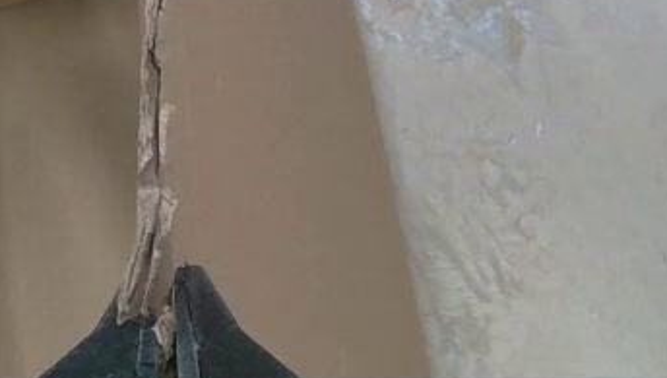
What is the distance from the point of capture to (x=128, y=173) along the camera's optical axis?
0.383m

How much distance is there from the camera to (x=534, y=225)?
393mm

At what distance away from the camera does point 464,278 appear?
0.390 metres

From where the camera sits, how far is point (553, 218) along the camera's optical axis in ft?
1.289

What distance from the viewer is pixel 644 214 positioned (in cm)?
39.5

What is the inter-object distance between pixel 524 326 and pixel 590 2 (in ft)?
0.485

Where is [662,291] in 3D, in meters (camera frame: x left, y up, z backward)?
(-0.136, -0.042, -0.393)

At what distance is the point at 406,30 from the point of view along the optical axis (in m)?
0.396

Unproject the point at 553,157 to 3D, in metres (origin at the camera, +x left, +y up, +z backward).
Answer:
(-0.094, 0.015, -0.395)

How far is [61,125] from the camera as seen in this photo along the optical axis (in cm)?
38.4

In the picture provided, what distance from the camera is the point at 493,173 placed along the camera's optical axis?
0.393 metres

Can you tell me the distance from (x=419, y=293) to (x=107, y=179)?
14.9cm

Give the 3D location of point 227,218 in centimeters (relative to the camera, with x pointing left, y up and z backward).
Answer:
(2.1, -0.5, -16.0)

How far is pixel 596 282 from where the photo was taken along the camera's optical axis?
39.2cm
